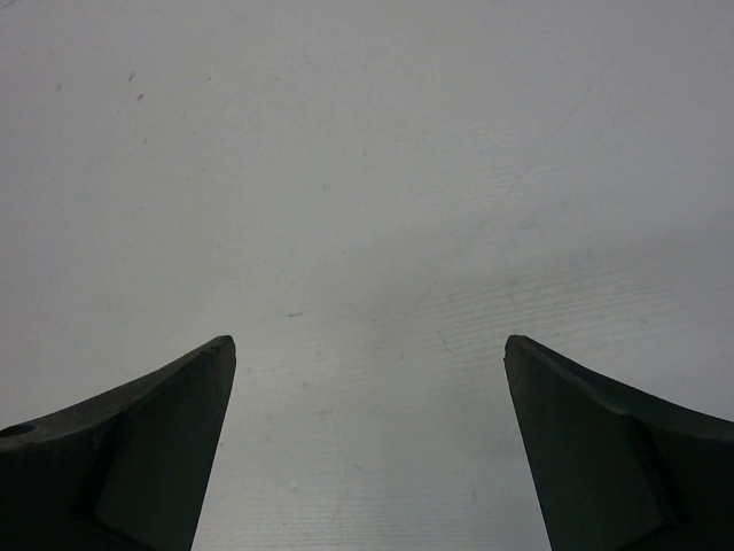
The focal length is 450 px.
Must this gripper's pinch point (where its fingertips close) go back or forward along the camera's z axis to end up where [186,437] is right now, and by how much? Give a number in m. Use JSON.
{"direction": "back", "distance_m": 0.039}

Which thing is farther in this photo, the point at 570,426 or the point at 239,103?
the point at 239,103

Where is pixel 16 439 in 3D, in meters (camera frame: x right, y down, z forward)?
(-0.055, 0.024, 0.068)

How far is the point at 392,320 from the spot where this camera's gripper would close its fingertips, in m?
0.11

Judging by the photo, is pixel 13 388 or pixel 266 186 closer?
pixel 266 186

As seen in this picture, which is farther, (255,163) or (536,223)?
(255,163)

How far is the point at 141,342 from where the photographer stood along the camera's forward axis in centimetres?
31.7

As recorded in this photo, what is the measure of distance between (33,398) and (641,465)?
1.339ft

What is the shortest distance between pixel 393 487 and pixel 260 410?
93 mm

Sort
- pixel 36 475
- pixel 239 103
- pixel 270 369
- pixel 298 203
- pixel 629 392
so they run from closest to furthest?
pixel 36 475
pixel 629 392
pixel 270 369
pixel 298 203
pixel 239 103

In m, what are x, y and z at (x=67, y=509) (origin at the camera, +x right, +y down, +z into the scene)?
(-0.047, 0.034, 0.067)

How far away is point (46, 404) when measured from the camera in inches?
13.12

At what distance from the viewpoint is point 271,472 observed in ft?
0.86

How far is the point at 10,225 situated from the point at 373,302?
357 mm

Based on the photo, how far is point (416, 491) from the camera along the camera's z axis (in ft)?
0.77

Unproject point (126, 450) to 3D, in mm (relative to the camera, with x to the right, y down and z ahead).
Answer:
(-47, 31, 84)

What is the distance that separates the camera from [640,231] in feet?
0.75

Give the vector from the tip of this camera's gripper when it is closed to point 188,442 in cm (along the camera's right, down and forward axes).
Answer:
(-4.5, 2.2, -3.8)

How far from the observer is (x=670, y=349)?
0.21 meters

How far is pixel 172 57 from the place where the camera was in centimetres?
37.6

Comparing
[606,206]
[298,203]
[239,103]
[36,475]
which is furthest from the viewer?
[239,103]

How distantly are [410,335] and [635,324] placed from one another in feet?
0.38

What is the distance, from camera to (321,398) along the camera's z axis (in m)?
0.26

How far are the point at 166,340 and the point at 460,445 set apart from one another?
0.684 feet

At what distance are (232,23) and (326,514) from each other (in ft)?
1.20

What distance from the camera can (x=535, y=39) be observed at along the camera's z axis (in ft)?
0.87

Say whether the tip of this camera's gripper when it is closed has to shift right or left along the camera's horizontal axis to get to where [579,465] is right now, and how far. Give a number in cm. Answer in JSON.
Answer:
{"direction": "right", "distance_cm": 4.5}
